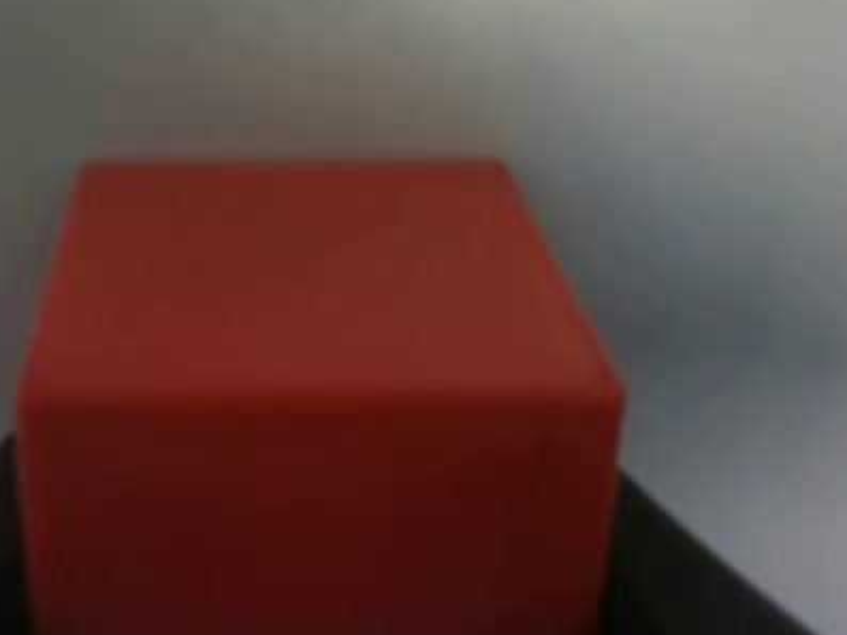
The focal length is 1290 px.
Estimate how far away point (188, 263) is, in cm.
10.1
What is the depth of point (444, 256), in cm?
10.3
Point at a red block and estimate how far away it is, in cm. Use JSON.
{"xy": [321, 397], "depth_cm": 8.5}
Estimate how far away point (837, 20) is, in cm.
11.9
